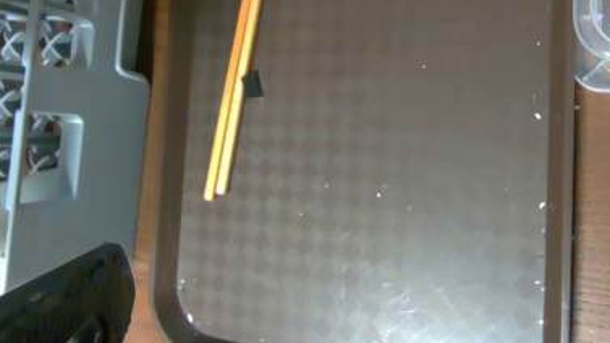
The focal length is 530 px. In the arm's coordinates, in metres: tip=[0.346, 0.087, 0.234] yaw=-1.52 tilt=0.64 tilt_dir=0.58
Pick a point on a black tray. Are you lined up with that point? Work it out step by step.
Black tray: pixel (364, 279)
Spot straight below the gripper: (525, 203)
Offset right in the picture ≈ -0.105 m
Offset up in the picture ≈ -0.053 m
Picture right, in the arm's axes = (cos(yaw), sin(yaw)) = (cos(-1.52), sin(-1.52)) = (0.051, -0.999)
Picture up, in the arm's axes = (-sin(yaw), cos(yaw)) = (0.999, 0.051)
Move = offset right × picture right + offset up × picture up = -0.105 × (0.051, -0.999) + (-0.053) × (0.999, 0.051) = (-0.058, 0.102) m
Goal = tip + move = (0.346, 0.087) + (-0.058, 0.102) = (0.288, 0.189) m
Distance to move = √((-0.058)² + 0.102²) = 0.117 m
Lined up (within 0.02 m)? 0.117 ≥ 0.02, so no
